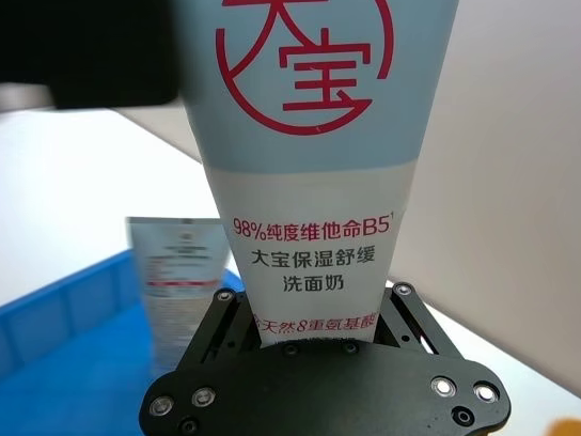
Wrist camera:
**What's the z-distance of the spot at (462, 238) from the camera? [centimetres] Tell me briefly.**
I'd say 46.0 centimeters.

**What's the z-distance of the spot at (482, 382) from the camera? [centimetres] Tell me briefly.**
I'd say 11.2 centimeters.

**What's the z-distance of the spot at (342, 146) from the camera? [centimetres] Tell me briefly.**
I'd say 8.9 centimeters.

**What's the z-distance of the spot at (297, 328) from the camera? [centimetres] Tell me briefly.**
I'd say 12.3 centimeters.

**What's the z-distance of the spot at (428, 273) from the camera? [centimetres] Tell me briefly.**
I'd say 50.7 centimeters.

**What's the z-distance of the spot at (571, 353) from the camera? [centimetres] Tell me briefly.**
I'd say 41.7 centimeters.

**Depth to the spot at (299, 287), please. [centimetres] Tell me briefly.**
Roughly 11.3 centimeters from the viewpoint.

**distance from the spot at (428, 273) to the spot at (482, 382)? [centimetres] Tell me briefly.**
~41.3 centimeters

